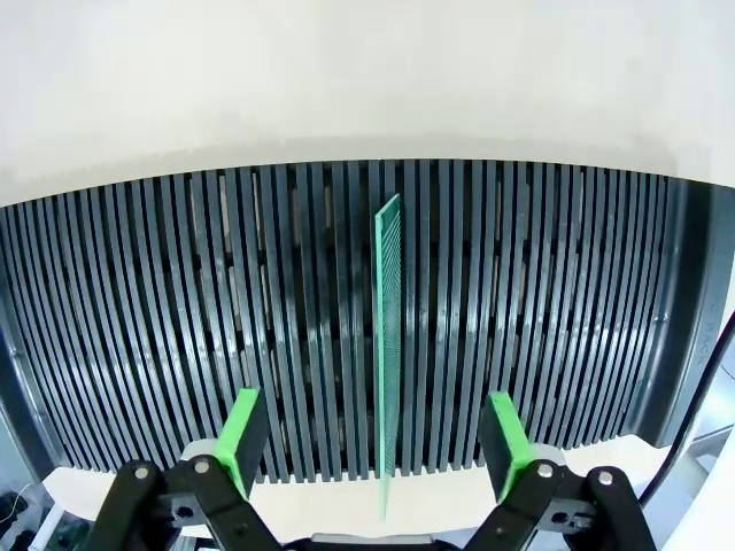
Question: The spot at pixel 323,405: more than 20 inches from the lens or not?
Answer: nope

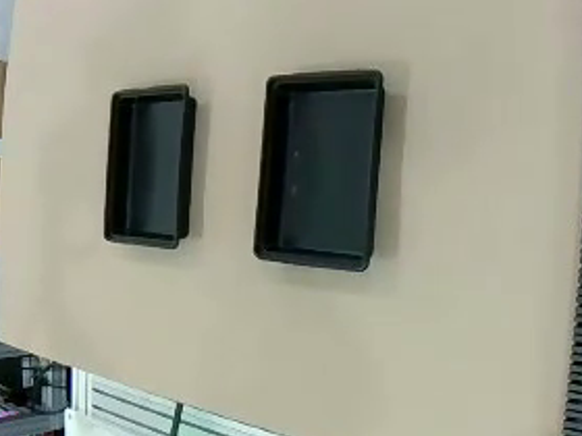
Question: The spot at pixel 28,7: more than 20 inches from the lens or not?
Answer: yep

